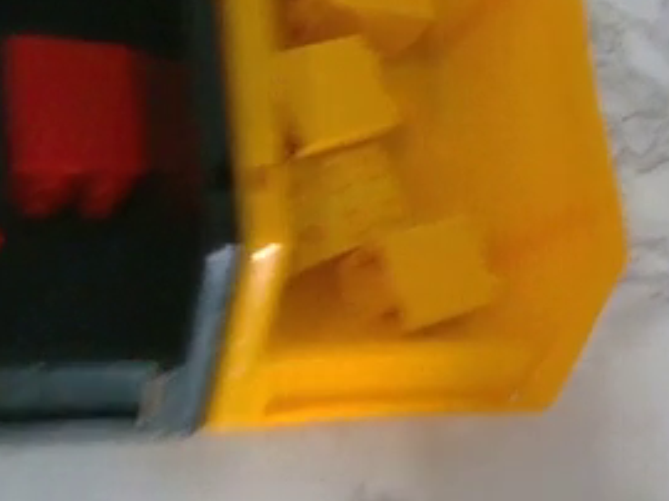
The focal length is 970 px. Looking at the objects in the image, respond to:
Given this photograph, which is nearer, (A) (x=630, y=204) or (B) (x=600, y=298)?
(B) (x=600, y=298)

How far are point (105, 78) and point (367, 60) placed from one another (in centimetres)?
8.5

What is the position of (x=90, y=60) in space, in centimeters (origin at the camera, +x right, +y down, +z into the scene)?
(-6.6, -5.2, 28.7)

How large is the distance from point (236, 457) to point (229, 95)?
4.57 inches

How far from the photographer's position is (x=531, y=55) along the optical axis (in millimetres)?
325

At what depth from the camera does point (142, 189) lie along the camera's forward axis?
29.0 centimetres

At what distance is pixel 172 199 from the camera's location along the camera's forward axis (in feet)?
0.88

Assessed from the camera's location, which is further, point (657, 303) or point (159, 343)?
point (657, 303)

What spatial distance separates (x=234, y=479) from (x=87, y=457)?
0.144 feet

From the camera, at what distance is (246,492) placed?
302mm

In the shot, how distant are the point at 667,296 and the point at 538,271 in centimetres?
11.2

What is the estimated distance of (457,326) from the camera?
0.32m

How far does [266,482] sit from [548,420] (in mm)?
114

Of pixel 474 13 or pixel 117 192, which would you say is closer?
pixel 117 192

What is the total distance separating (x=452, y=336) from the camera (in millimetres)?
320

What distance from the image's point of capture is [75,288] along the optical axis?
0.29m

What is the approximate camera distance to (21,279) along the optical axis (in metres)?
0.29

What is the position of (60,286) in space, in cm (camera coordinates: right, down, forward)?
(-7.8, 1.1, 29.4)

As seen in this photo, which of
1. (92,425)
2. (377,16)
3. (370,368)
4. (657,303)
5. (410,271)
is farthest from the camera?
(657,303)

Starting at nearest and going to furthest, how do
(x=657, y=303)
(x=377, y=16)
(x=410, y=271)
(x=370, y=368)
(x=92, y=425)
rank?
(x=92, y=425), (x=370, y=368), (x=410, y=271), (x=377, y=16), (x=657, y=303)

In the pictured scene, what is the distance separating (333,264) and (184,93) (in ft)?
0.29

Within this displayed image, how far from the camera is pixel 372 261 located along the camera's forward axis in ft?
1.03

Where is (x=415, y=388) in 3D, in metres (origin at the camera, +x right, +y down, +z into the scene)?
(0.025, 0.042, 0.295)
